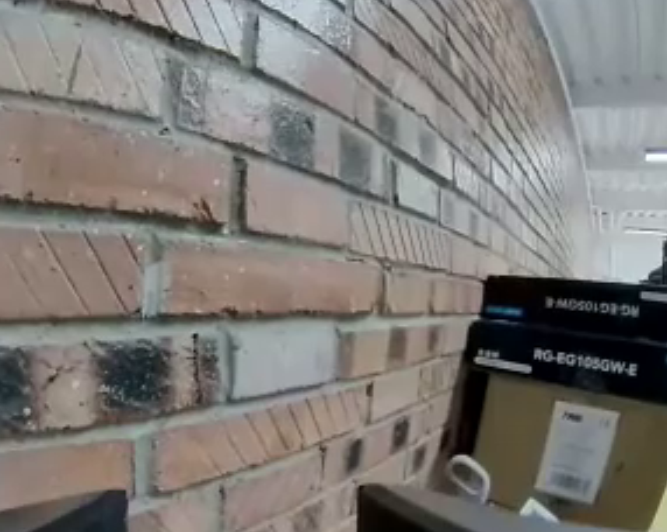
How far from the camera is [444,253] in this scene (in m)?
0.496

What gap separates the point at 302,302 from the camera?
0.919 ft

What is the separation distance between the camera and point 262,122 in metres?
0.247

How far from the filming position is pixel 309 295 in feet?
0.940

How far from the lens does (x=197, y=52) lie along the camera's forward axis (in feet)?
0.670

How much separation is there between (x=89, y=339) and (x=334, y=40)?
32.5 cm

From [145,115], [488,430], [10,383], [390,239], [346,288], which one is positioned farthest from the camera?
[488,430]

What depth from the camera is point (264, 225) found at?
0.249m

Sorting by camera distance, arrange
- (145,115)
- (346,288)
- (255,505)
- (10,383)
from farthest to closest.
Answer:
1. (346,288)
2. (255,505)
3. (145,115)
4. (10,383)

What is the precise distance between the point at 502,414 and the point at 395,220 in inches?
15.59

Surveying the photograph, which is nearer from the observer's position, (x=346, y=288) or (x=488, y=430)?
(x=346, y=288)

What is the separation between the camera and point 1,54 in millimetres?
115

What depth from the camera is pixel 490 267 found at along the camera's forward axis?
26.51 inches

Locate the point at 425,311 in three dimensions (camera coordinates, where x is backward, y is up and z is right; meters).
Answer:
(-0.457, -0.056, 0.118)

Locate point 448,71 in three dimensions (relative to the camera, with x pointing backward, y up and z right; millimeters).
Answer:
(-523, 294, 184)

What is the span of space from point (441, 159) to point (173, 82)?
0.379 m

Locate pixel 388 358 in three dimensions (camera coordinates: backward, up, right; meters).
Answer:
(-0.391, -0.101, 0.063)

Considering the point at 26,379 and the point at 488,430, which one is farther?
the point at 488,430

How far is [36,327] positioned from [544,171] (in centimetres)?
140.7

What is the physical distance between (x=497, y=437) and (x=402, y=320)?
1.086 ft

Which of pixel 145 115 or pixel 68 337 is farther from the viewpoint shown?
pixel 145 115

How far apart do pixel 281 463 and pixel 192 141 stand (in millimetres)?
259

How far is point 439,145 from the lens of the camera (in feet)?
1.580
